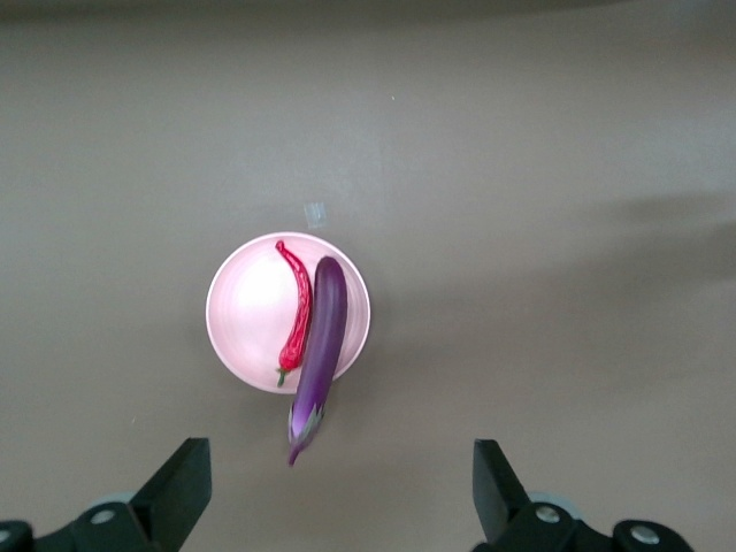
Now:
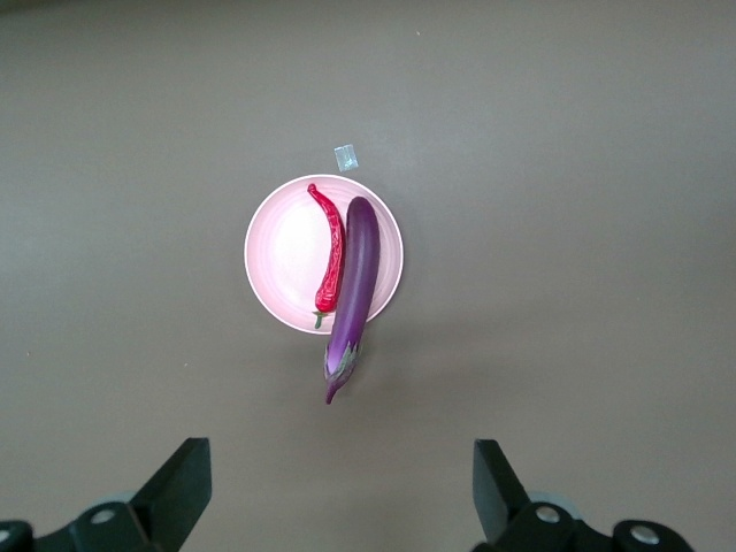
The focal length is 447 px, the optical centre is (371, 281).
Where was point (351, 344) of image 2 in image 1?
[316, 407]
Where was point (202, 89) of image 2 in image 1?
[164, 134]
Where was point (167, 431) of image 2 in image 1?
[110, 493]
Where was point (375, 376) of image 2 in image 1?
[337, 432]
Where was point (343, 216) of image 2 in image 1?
[311, 275]
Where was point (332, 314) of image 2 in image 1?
[296, 372]
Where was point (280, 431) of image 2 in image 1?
[236, 489]
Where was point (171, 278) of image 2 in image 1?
[122, 331]
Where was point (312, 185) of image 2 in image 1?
[280, 242]
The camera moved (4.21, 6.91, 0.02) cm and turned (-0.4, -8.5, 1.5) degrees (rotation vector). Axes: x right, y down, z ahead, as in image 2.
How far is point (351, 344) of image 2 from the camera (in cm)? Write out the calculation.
Match in image 1: (316, 407)
Lens distortion: small
Corrected for the turn = (316, 407) rotated by (0.4, 8.5, -1.5) degrees = (386, 403)
Parallax in y = 403 − 344 = 59 px
Pixels from centre = 403 − 281 = 122 px
Depth = (focal length × move down − pixels from centre × move ahead) / parallax = (447 × 6.91 − 122 × 0.02) / 59 = (3088.77 − 2.44) / 59 = 3086.33 / 59 = 52.3 cm
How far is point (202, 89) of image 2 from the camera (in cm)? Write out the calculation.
Match in image 1: (164, 134)
Lens distortion: small
Corrected for the turn = (164, 134) rotated by (0.4, 8.5, -1.5) degrees = (236, 143)
Parallax in y = 143 − 89 = 54 px
Pixels from centre = 143 − 281 = -138 px
Depth = (focal length × move down − pixels from centre × move ahead) / parallax = (447 × 6.91 − (-138) × 0.02) / 54 = (3088.77 − (-2.76)) / 54 = 3091.53 / 54 = 57.3 cm
